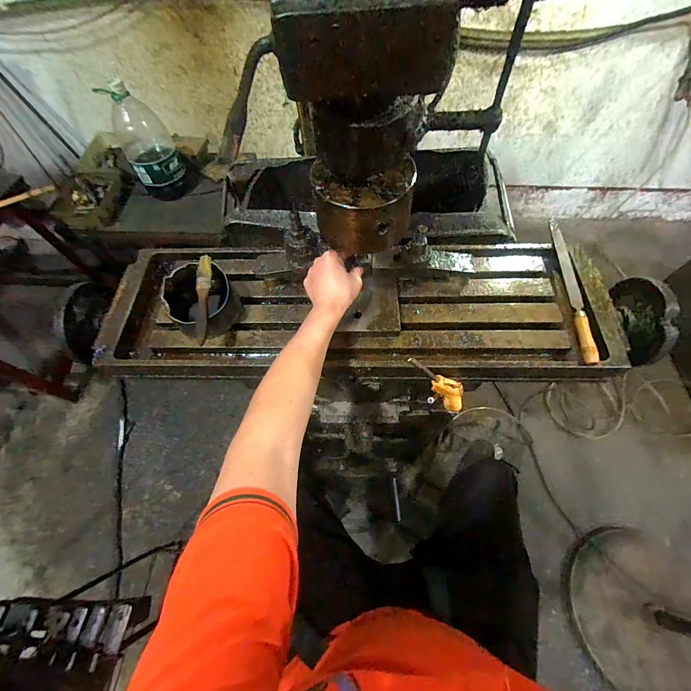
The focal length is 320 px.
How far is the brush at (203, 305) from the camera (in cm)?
47.7
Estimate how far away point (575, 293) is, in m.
0.514
